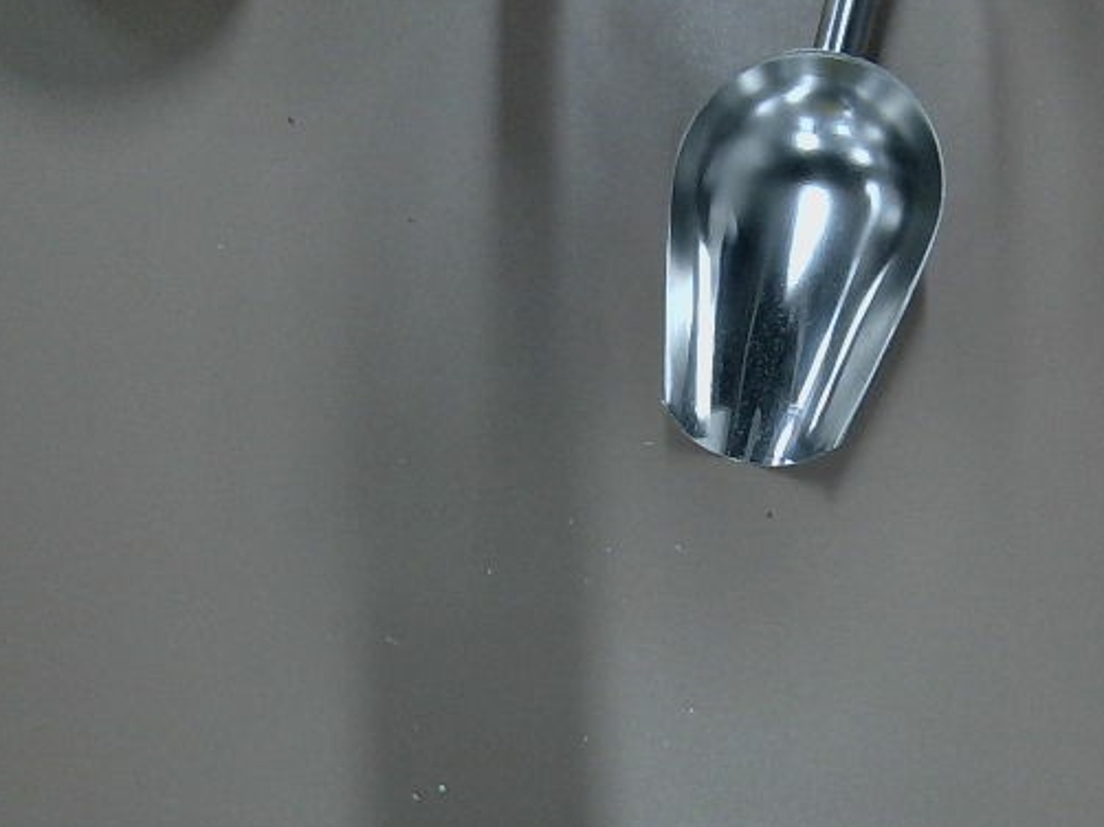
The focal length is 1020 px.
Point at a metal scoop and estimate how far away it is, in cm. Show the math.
Pixel: (806, 188)
Edges: (797, 461), (811, 50)
Span in pixels = √((811 − 797)² + (461 − 50)²) = 411 px
Real span ≈ 14.7 cm
Depth = focal length × real span ÷ span in pixels = 1020 × 14.7 ÷ 411 = 36.5 cm
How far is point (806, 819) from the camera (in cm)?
39.2
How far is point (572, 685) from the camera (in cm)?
39.9
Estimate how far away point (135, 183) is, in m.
0.417
